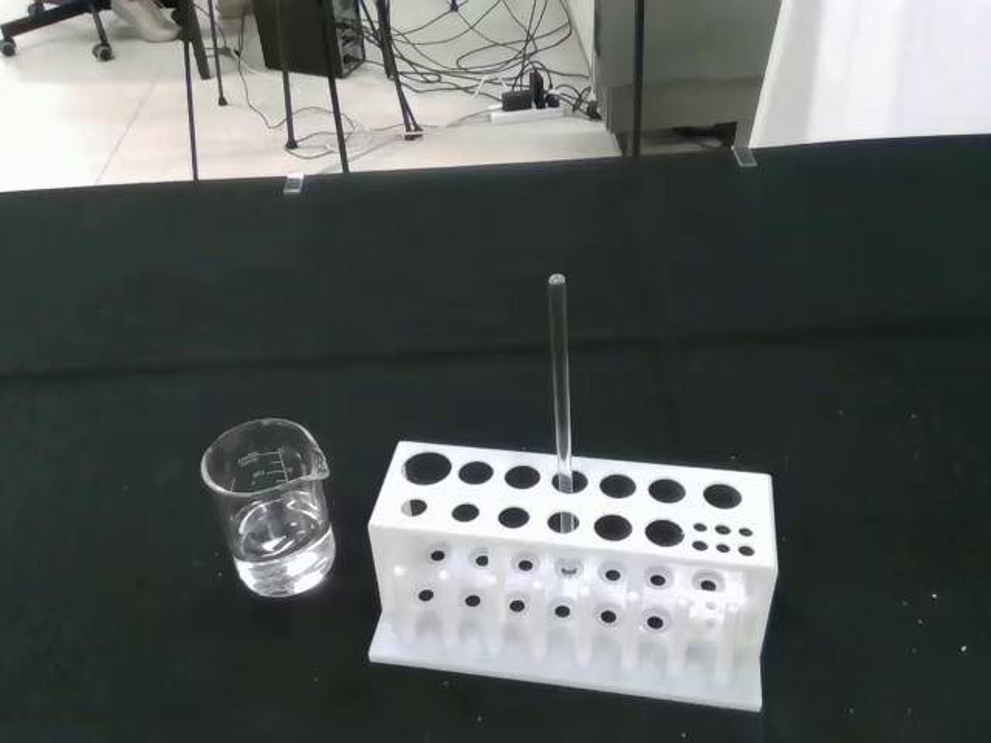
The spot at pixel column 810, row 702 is 0 centimeters above the work surface.
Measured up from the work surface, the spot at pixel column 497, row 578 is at 5 centimeters.
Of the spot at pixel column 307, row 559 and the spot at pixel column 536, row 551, the spot at pixel column 536, row 551 is higher.
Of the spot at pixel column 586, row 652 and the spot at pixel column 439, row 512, the spot at pixel column 586, row 652 is lower.
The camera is 50 centimeters above the work surface.
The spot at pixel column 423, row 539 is 8 centimeters above the work surface.
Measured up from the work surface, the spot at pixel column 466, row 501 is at 9 centimeters.
